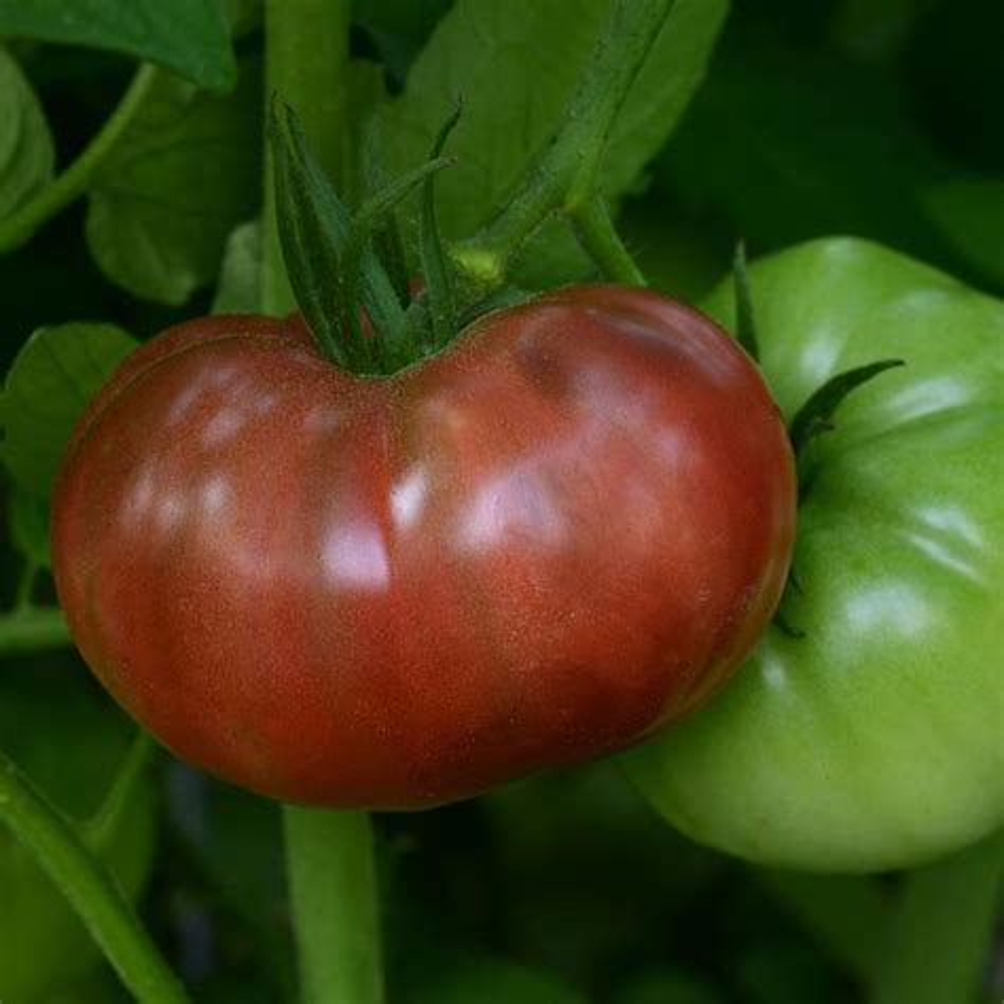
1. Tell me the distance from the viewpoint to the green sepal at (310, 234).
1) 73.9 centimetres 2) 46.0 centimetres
2
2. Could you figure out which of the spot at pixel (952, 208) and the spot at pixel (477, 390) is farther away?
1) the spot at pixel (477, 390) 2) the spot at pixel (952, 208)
2
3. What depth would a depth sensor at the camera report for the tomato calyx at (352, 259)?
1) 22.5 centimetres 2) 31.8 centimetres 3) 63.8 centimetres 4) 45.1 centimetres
4
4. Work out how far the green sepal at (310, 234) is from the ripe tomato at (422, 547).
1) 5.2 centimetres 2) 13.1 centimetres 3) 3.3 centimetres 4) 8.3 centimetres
1
